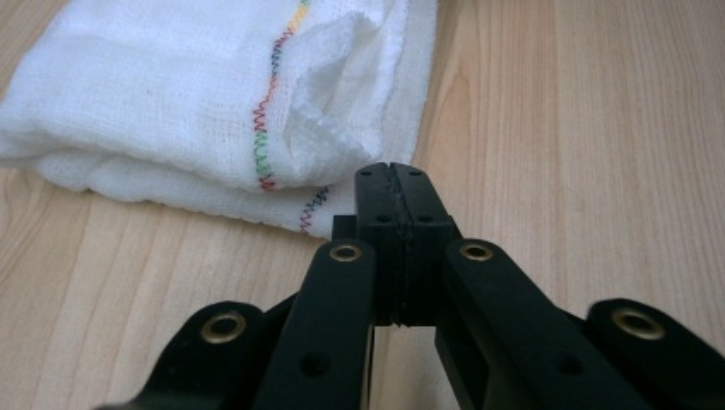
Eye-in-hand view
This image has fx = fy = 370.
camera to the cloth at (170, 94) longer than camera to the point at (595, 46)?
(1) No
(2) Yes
(1)
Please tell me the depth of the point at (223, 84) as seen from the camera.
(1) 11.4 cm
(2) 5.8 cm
(1)
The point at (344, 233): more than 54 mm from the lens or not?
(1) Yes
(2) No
(1)
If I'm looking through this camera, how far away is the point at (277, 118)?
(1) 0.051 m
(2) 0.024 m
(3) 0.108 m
(3)
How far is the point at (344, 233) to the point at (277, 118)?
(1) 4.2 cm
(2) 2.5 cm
(1)
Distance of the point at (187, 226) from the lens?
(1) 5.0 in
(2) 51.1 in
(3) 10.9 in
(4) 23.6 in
(1)
